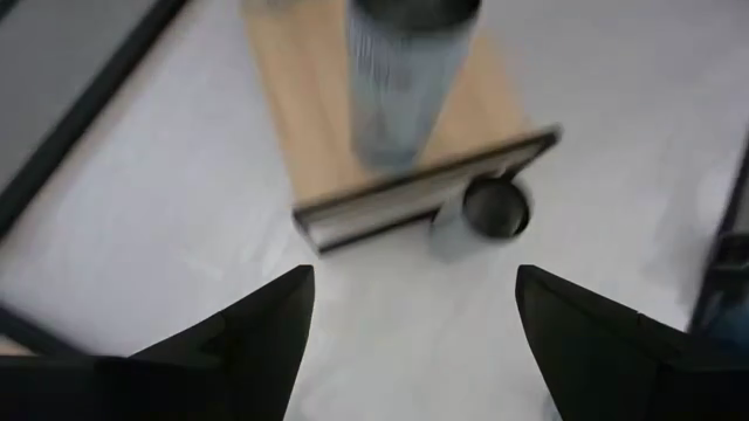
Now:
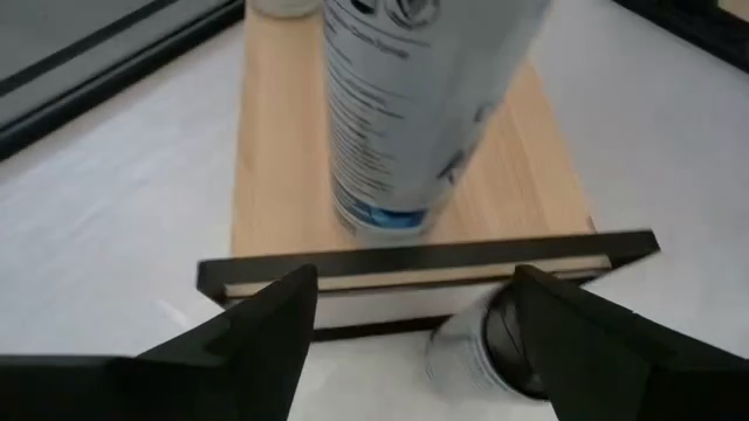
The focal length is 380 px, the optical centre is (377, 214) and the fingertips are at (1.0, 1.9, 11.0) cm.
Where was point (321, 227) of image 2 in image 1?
[347, 165]
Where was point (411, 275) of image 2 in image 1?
[411, 186]
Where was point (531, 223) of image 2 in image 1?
[485, 133]
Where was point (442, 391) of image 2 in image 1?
[448, 254]
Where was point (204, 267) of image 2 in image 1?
[294, 215]
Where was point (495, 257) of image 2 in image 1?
[464, 161]
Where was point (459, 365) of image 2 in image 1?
[453, 235]
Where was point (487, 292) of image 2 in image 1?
[464, 185]
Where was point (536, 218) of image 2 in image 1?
[487, 129]
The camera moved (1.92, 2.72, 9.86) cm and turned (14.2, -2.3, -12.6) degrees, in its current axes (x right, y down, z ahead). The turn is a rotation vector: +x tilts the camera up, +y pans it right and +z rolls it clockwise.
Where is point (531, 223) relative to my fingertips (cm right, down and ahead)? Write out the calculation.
Same point in image 1: (485, 133)
Lens distortion: small
With the camera's turn undone = (485, 133) rotated by (-14.2, 2.3, 12.6) degrees = (505, 254)
Disparity in y = 254 - 223 = 31 px
Pixels from centre = 254 - 214 = 40 px
Depth = (focal length * move down - pixels from centre * move ahead) / disparity = (380 * 2.72 - 40 * 9.86) / 31 = (1033.6 - 394.4) / 31 = 639.2 / 31 = 20.6 cm
Right of the camera = (x - centre x) * depth / focal length = (531 - 377) * 20.6 / 380 = 8.3 cm
Down from the camera = (y - centre y) * depth / focal length = (223 - 214) * 20.6 / 380 = 0.5 cm
Offset = (right, down, depth) - fingertips = (8.3, 0.5, 20.6) - (1.0, 1.9, 11.0) = (7.3, -1.4, 9.6) cm
Between the fingers? no
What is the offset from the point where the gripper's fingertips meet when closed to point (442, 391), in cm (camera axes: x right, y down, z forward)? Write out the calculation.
Same point in image 1: (448, 254)
Lens distortion: small
With the camera's turn undone = (448, 254) rotated by (-14.2, 2.3, 12.6) degrees = (447, 372)
Disparity in y = 372 - 391 = -19 px
Pixels from centre = 372 - 214 = 158 px
Depth = (focal length * move down - pixels from centre * move ahead) / disparity = (380 * 2.72 - 158 * 9.86) / (-19) = (1033.6 - 1557.88) / (-19) = -524.28 / (-19) = 27.6 cm
Right of the camera = (x - centre x) * depth / focal length = (442 - 377) * 27.6 / 380 = 4.7 cm
Down from the camera = (y - centre y) * depth / focal length = (391 - 214) * 27.6 / 380 = 12.9 cm
Offset = (right, down, depth) - fingertips = (4.7, 12.9, 27.6) - (1.0, 1.9, 11.0) = (3.7, 11.0, 16.6) cm
Between the fingers? no
